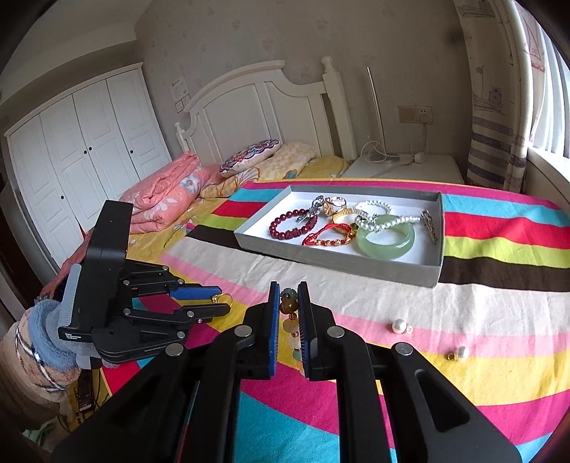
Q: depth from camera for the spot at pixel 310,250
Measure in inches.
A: 10.1in
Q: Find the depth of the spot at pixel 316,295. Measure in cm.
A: 23.2cm
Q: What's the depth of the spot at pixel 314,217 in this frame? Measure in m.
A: 0.345m
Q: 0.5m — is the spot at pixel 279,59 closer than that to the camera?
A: no
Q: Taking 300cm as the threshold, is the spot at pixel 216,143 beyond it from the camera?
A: no
